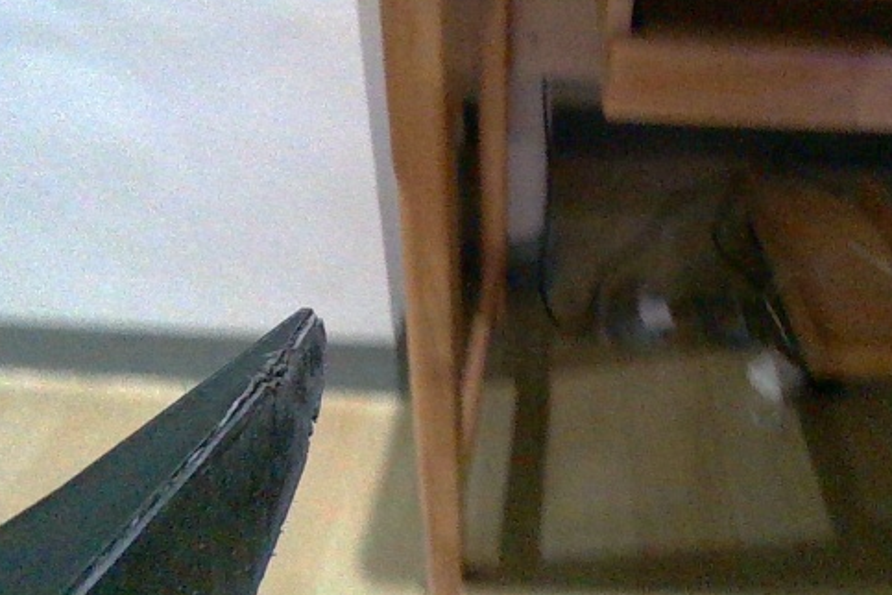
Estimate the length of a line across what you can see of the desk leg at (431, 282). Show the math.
Actual span ≈ 3.9 cm
Edges: (408, 284), (459, 280)
Apparent span = sqrt((459 - 408)^2 + (284 - 280)^2) = 51 px
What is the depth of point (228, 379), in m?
0.082
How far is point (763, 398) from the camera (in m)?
1.061
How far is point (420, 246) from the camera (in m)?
0.530
